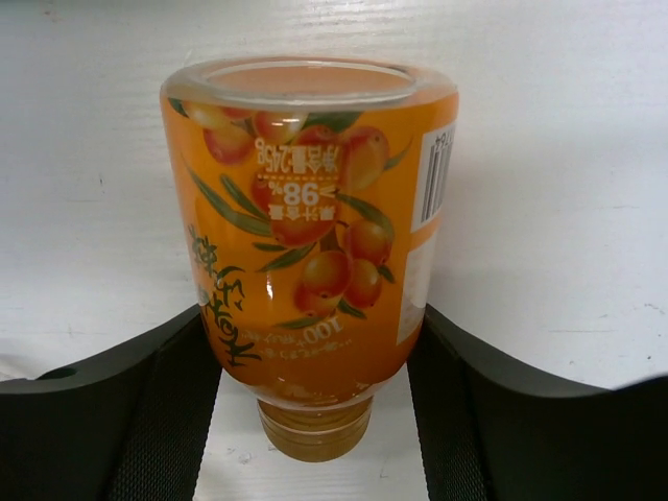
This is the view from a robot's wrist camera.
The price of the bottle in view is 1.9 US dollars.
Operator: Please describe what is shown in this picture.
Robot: An upside-down bottle with a fruit-illustrated label is positioned between two black gripper fingers above a pale surface.
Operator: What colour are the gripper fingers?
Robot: The gripper fingers are black.
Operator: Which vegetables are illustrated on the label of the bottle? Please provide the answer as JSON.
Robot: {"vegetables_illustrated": false, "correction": "The label illustrates orange berries with green leaves, not vegetables."}
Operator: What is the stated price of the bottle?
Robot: 1.9 US dollars
Operator: Now determine: the spot at pixel (530, 147) or the orange bottle seen at (308, 231), which is farther from the camera?
Robot: The spot at pixel (530, 147).
